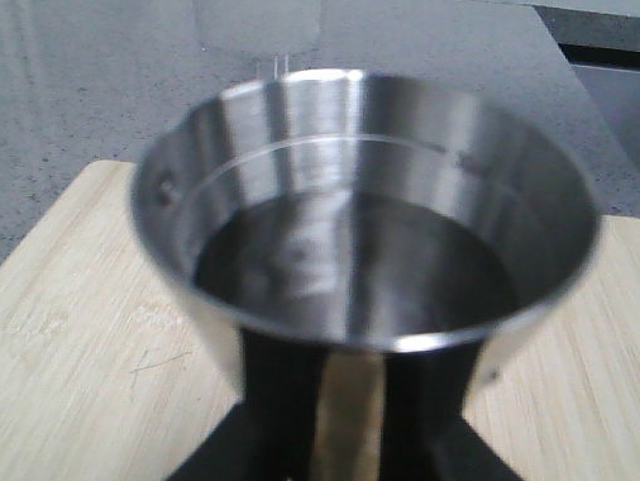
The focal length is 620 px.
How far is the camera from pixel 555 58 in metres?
0.54

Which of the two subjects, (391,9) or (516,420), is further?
(391,9)

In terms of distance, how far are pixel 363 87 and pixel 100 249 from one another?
0.19 meters

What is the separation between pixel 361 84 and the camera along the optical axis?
0.09 m

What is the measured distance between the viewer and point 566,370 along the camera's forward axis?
0.707 ft

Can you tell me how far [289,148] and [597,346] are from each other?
18.3 centimetres

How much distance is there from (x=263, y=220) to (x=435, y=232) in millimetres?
25

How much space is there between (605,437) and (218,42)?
425 mm

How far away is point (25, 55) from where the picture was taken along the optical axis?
1.513 ft

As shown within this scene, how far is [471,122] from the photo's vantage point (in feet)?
0.28

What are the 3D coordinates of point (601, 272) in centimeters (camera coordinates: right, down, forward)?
(11.9, 1.4, 26.2)

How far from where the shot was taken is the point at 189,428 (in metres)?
0.19

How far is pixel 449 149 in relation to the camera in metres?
0.09

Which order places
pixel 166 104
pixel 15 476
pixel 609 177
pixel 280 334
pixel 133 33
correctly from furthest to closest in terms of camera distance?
pixel 133 33 > pixel 166 104 > pixel 609 177 > pixel 15 476 > pixel 280 334

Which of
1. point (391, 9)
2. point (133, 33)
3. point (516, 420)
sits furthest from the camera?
point (391, 9)

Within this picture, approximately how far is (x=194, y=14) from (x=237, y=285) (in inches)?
21.21

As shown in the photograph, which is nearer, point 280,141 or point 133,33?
point 280,141

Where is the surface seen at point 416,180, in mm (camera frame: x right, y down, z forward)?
(14, -9, 91)

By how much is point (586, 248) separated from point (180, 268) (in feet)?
0.14

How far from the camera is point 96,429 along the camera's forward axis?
0.19m

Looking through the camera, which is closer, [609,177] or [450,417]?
[450,417]

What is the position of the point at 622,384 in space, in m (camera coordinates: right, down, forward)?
(0.103, 0.049, 0.212)

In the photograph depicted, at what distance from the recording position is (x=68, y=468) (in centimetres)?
17.6
